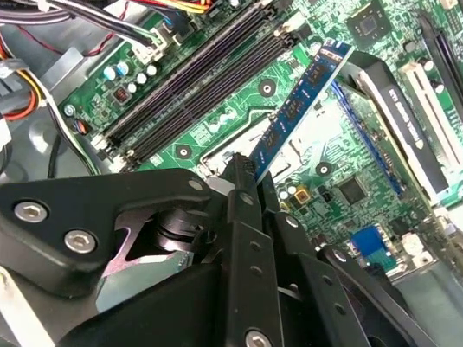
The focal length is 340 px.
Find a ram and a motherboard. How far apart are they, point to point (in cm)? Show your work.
Ram: pixel (299, 103), depth ≈ 14.8 cm
Motherboard: pixel (205, 138), depth ≈ 25.1 cm
Difference across the image ≈ 4.5 cm
Depth difference = 25.1 − 14.8 = 10.3 cm
Total distance = √(difference across the image² + depth difference²) = √(4.5² + 10.3²) = 11.2 cm
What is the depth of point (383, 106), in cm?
16.7
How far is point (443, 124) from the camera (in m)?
0.23
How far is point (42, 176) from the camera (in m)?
0.28
